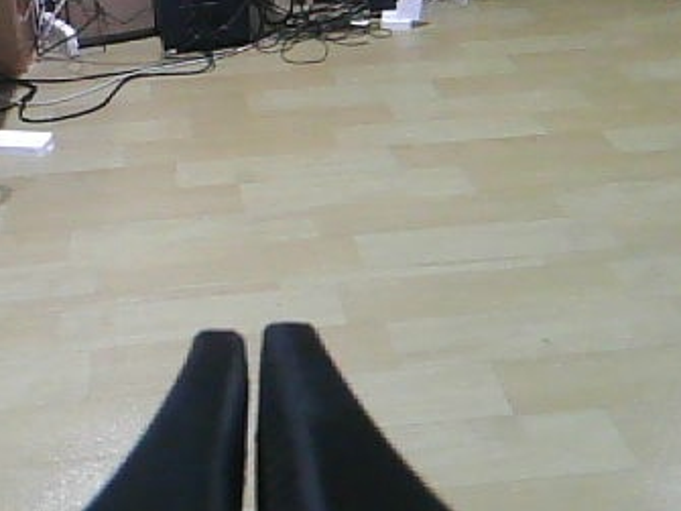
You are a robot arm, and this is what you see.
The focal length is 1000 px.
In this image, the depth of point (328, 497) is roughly 0.08 meters.
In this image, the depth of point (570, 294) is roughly 1.78 meters.
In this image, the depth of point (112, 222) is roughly 1.96 meters.
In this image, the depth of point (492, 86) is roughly 2.55 meters.
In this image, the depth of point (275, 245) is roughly 1.90 meters.
